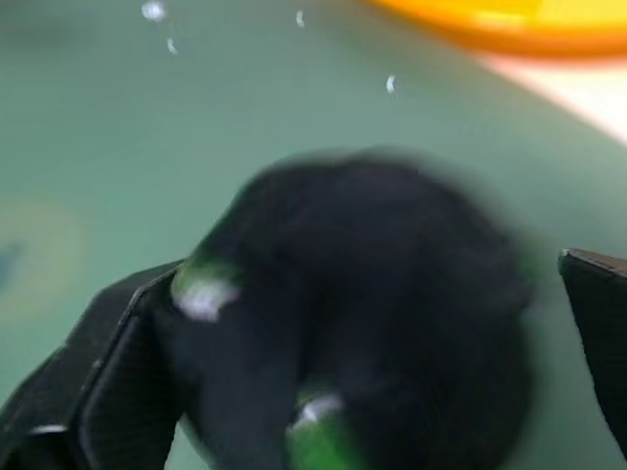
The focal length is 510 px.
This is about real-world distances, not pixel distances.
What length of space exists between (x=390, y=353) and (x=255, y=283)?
0.064 ft

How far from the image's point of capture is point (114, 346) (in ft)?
0.217

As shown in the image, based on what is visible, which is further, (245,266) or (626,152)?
(626,152)

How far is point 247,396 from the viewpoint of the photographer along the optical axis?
0.064 m

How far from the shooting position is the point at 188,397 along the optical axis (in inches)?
2.76

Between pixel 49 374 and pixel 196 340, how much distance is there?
0.059 ft

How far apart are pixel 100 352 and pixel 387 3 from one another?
0.171 m

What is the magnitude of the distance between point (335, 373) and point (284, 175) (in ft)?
0.107

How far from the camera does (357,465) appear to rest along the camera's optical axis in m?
0.062

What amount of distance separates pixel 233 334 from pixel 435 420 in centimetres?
2.8

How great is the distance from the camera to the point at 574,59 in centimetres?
16.8

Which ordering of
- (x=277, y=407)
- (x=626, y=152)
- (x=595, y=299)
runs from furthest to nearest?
(x=626, y=152)
(x=595, y=299)
(x=277, y=407)

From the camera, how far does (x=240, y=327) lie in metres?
0.065

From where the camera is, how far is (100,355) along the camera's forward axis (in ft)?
0.210

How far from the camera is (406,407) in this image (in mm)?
63

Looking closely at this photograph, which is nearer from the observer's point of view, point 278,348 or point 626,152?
point 278,348

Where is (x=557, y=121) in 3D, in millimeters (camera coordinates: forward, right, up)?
(151, 73, 34)

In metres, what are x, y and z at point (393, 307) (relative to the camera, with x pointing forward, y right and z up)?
(0.068, 0.011, -0.010)

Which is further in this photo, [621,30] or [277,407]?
[621,30]

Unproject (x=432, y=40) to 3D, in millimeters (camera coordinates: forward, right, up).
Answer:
(182, 42, 69)

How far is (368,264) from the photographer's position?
7.1 cm

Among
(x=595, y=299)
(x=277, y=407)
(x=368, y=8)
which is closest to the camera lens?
(x=277, y=407)
